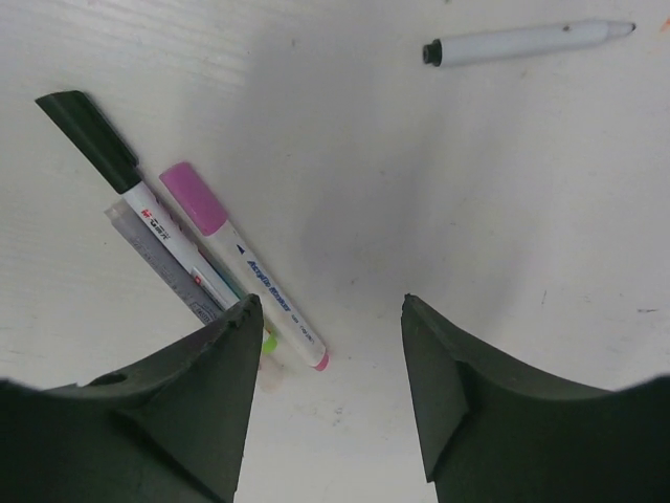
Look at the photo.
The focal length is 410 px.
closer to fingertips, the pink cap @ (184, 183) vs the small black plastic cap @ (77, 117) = The pink cap.
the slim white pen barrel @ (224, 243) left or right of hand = Left.
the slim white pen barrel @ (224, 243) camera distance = 0.179 meters.
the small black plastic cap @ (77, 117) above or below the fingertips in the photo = Above.
